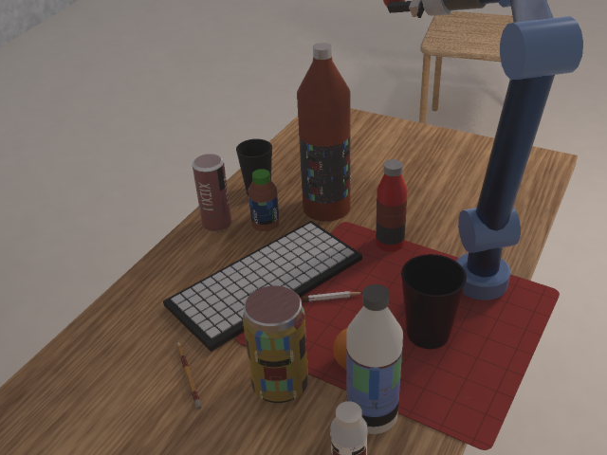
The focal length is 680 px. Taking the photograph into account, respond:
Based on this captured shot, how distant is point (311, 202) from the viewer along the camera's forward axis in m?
1.210

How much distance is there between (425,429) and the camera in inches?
33.95

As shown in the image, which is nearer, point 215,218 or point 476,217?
point 476,217

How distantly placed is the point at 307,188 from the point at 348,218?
0.096 metres

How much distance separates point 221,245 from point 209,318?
0.193 metres

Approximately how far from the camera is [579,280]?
2.173 meters

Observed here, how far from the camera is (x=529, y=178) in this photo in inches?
51.39

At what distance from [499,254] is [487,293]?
2.49 inches

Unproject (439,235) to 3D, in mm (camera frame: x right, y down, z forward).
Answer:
(236, 14, 1177)

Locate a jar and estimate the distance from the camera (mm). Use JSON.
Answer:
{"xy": [276, 343], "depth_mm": 829}

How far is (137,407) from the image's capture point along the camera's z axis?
0.914 meters

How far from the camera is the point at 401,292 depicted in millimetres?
1064

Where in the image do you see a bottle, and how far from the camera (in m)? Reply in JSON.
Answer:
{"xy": [263, 202], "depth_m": 1.170}

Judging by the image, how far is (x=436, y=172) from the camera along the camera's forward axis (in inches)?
52.56

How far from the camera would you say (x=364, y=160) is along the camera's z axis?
1.383 meters

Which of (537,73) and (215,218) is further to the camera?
(215,218)

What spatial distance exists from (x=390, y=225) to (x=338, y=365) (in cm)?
27.0

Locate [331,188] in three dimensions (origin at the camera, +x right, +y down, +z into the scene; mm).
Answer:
(49, -68, 1181)

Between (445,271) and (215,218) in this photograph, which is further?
(215,218)
